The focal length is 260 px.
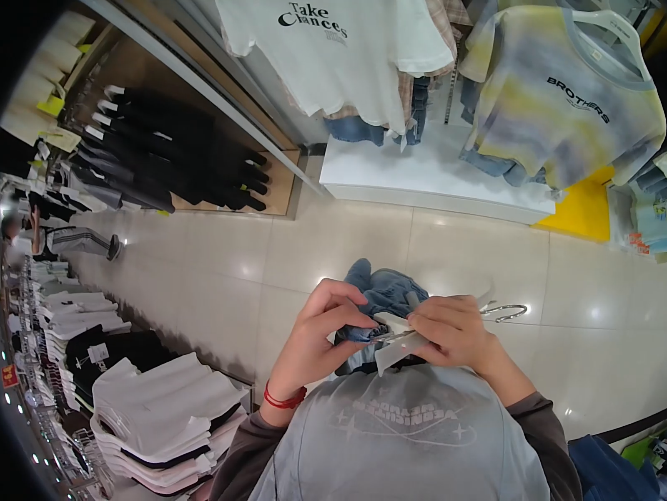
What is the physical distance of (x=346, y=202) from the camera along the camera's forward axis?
1.308m

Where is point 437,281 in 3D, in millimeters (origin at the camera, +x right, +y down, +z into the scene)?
(527, 156, 1228)

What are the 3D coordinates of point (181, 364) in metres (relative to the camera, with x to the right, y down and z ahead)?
(-0.748, 0.524, 0.988)

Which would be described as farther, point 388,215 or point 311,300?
point 388,215

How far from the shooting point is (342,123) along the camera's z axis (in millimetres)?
721

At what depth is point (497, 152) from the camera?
20.64 inches

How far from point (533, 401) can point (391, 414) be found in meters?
0.219

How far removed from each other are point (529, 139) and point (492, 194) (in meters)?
0.542

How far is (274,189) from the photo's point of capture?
4.569 feet

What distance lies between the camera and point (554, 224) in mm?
1027

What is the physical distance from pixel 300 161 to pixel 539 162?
122.2 cm

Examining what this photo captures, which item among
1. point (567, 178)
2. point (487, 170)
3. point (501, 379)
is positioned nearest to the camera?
point (501, 379)

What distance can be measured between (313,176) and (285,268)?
0.564 m

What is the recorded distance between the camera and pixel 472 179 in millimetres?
900

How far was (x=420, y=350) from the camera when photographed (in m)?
0.230

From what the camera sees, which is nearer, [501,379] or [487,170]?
[501,379]

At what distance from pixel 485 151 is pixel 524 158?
10.6 centimetres

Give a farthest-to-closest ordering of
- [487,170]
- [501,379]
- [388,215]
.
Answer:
[388,215] → [487,170] → [501,379]

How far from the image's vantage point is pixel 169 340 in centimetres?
167.6

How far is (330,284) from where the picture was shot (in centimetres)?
24.8

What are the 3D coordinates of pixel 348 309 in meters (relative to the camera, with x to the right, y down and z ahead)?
(0.014, 0.054, 0.232)

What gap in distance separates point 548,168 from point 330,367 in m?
0.708

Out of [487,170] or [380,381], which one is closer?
[380,381]
